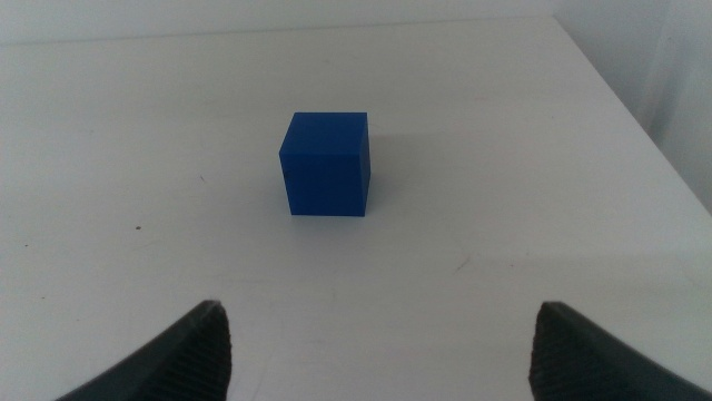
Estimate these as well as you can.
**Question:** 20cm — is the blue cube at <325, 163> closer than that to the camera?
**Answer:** no

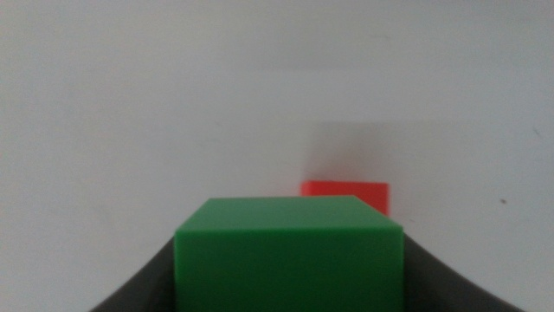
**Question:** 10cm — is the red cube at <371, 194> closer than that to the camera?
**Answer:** no

